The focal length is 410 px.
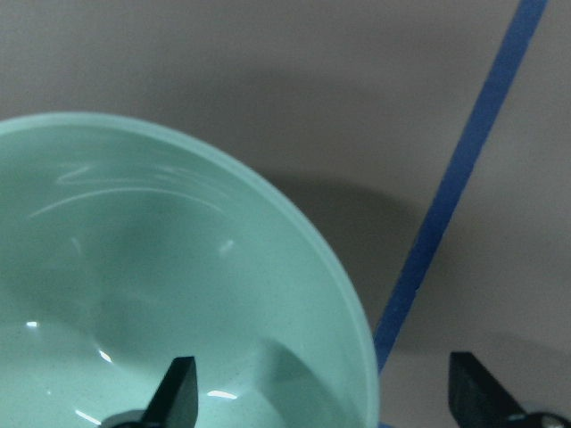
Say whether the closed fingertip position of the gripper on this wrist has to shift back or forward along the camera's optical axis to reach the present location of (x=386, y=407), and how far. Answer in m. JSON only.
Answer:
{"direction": "forward", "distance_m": 0.021}

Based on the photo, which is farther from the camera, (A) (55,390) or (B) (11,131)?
(A) (55,390)

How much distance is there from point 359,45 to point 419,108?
33 millimetres

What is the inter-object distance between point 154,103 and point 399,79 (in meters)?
0.10

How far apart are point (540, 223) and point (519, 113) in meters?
0.04

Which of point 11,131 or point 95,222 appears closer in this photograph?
point 11,131

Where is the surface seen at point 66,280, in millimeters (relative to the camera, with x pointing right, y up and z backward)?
(-90, -26, -168)

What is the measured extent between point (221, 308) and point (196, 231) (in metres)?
0.04

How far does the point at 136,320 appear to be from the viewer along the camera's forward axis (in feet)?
0.58

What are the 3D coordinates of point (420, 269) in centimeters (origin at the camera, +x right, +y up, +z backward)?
(5.5, -2.2, -17.1)

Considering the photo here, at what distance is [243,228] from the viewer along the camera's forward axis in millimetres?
168

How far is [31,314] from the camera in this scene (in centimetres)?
16.6

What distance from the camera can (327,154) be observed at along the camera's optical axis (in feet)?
0.54

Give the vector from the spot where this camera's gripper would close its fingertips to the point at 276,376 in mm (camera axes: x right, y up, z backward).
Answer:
(-17, -11, -16)

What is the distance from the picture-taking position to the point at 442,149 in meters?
0.16

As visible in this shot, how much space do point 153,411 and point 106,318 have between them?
75 millimetres

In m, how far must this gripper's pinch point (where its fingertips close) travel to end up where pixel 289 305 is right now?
0.03

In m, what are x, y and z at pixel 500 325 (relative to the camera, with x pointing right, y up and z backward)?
(0.089, -0.046, -0.172)

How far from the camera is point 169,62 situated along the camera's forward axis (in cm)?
16.1

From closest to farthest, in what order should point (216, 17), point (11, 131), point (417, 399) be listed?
point (11, 131) < point (216, 17) < point (417, 399)

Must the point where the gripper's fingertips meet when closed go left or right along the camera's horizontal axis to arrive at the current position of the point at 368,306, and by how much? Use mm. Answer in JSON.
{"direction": "right", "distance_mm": 21}

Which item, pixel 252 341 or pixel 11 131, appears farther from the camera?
pixel 252 341

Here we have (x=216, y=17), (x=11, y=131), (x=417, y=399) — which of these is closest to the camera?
(x=11, y=131)

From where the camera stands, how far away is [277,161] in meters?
0.17

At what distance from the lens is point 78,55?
0.16 metres

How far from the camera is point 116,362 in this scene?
6.95 inches

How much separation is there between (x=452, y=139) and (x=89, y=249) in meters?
0.15
